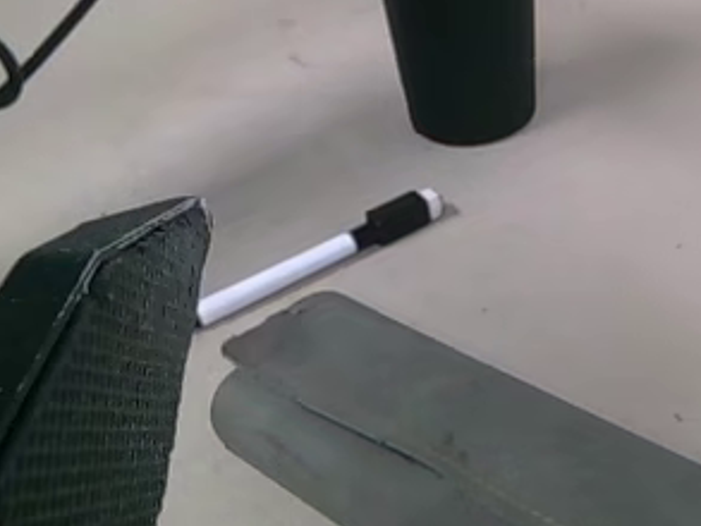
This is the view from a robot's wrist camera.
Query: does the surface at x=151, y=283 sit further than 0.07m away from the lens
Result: yes
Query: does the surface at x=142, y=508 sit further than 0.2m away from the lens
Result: no
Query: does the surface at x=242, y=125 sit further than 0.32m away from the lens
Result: yes
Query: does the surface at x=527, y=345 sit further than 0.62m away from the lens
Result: no
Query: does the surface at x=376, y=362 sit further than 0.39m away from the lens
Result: no
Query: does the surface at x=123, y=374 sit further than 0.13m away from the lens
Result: no
